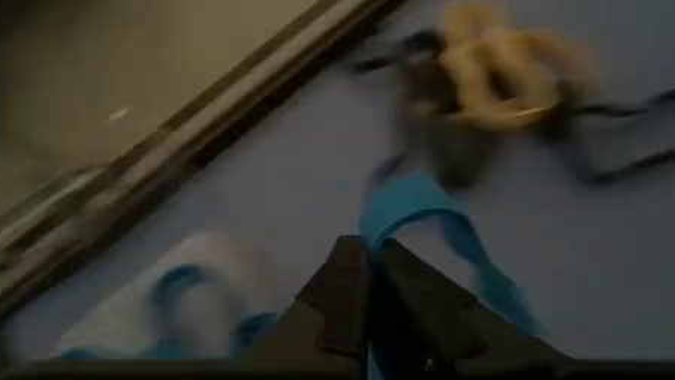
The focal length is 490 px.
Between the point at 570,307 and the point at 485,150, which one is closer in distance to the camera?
the point at 570,307

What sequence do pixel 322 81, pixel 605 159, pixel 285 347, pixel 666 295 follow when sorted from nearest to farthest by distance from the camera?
pixel 285 347, pixel 666 295, pixel 605 159, pixel 322 81

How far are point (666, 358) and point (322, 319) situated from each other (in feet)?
0.880

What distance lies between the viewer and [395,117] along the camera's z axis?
0.380 m

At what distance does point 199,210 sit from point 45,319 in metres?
0.135

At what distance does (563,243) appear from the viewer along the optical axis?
11.89 inches

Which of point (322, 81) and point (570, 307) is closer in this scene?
point (570, 307)

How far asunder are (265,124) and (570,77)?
0.791 ft

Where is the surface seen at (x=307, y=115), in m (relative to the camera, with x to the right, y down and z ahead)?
(-0.025, -0.062, 0.401)

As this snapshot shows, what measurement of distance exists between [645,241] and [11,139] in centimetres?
199.5

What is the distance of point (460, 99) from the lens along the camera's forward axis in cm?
35.2

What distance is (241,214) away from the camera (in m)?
0.364

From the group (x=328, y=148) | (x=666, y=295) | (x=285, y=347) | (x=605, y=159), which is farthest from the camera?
(x=328, y=148)

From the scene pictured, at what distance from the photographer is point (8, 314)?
1.156ft

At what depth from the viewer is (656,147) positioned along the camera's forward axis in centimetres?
32.1

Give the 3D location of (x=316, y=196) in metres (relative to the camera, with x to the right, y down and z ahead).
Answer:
(-0.016, 0.005, 0.359)

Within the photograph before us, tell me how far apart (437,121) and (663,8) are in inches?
8.26

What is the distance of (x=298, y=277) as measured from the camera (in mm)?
327

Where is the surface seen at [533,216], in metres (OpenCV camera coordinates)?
(0.126, 0.017, 0.315)

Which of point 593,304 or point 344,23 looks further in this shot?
point 344,23

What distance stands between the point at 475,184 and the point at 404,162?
52mm

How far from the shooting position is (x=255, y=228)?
1.166ft

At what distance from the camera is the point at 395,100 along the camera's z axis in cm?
39.0
